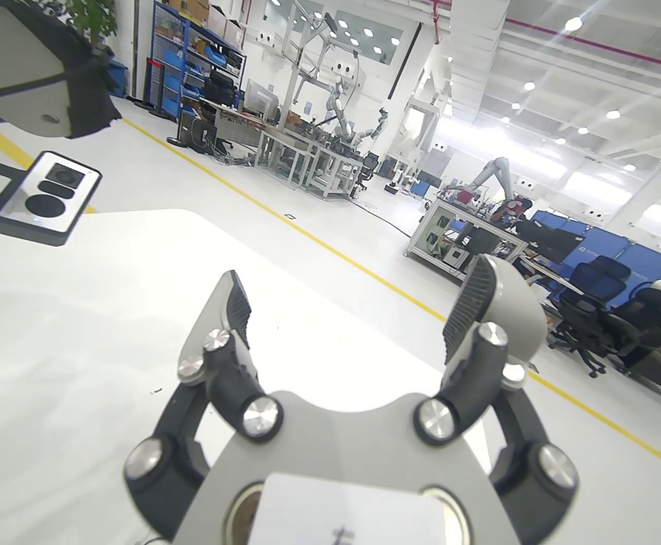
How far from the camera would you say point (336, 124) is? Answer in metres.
About 4.12 m.
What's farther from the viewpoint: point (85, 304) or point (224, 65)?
Point (224, 65).
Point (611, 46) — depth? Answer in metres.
About 3.41 m.
